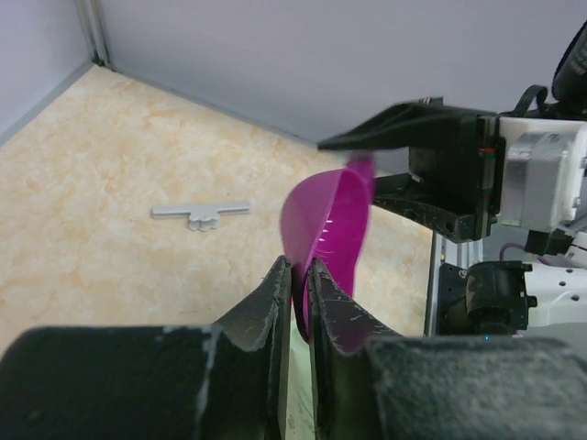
Question: Tell me how far into the scene the point at 107,202 sits, measured from the camera. Use centimeters. Reply in plain English.
Answer: 53.4 centimeters.

Question: What is the direct line distance between the point at 567,200 and the point at 519,328? Use centimeters. Reply in plain English.
Answer: Straight line: 31.9 centimeters.

Question: What's the distance to the point at 153,74 from the camera position? Use centimeters. Reply in plain English.
Answer: 71.5 centimeters, roughly.

Question: depth from camera for the point at 77,410
Use centimeters. Reply in plain English.
Answer: 3.0 centimeters, roughly.

Question: How far does the camera sit from the point at 519,328? Use centimeters. Reply in plain English.
Answer: 42.8 centimeters from the camera.

Question: i need the depth for the point at 451,125
Use centimeters. Reply in plain English.
Answer: 21.3 centimeters, roughly.

Question: How far from the camera would you say the point at 567,200 is? Use centimeters. Reply in plain English.
Answer: It's 17.5 centimeters away.

Question: How far is the point at 238,203 from me, looking through this camera? Use centimeters. Reply in plain English.
Answer: It's roughly 57.3 centimeters from the lens.

